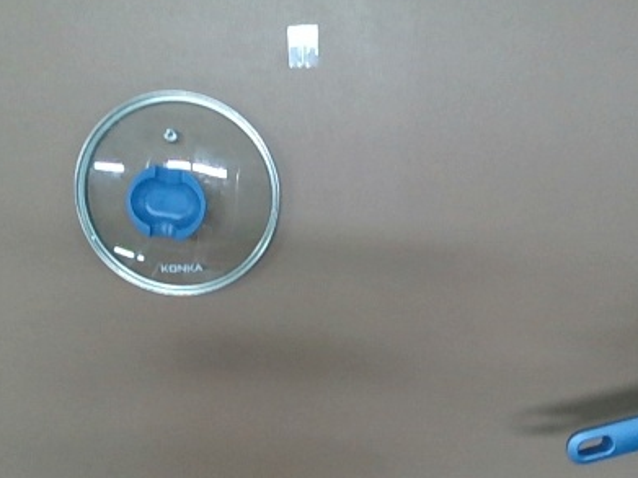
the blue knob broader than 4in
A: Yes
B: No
B
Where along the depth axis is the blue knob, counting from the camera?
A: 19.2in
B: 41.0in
A
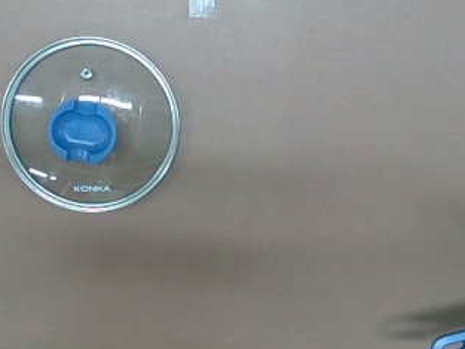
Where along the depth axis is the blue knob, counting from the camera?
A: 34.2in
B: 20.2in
B
